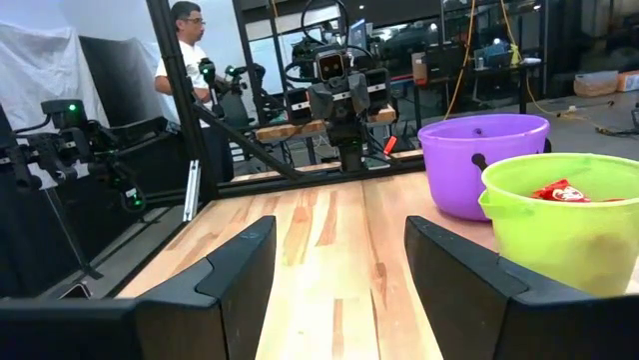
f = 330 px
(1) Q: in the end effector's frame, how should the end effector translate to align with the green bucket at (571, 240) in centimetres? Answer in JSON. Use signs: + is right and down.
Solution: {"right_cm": 20.5, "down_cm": 9.0}
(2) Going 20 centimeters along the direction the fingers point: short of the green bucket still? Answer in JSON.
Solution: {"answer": false}
